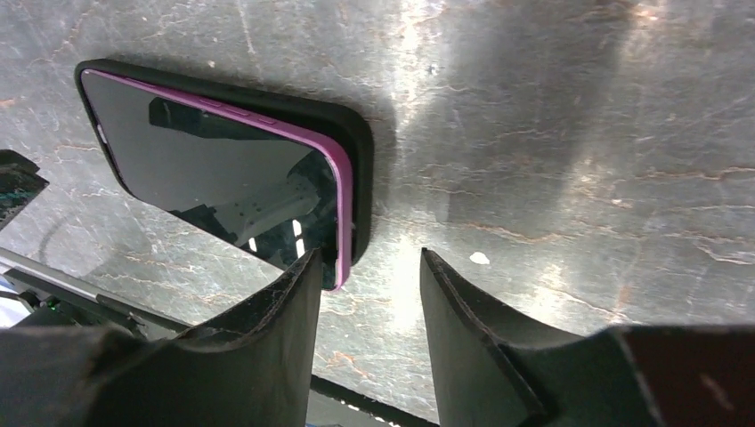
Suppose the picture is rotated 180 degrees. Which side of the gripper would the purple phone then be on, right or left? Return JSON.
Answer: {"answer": "right"}
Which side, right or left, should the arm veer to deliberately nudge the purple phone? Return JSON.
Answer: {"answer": "left"}
